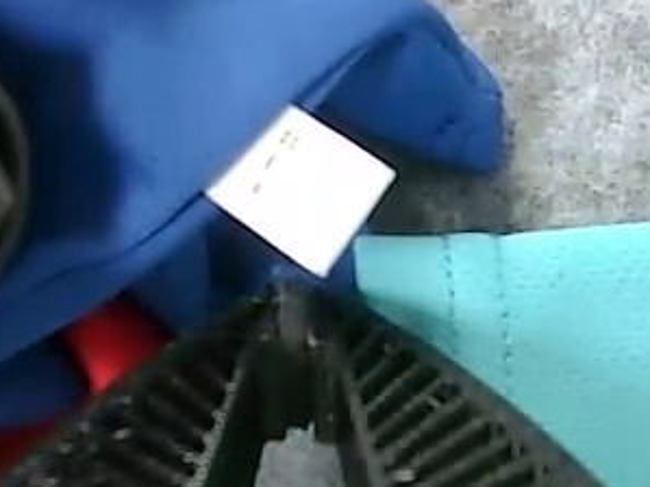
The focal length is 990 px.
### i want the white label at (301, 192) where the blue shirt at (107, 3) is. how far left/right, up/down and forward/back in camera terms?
2.3 cm to the left; 2.2 cm up; 0.6 cm forward

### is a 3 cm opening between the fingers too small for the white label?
no

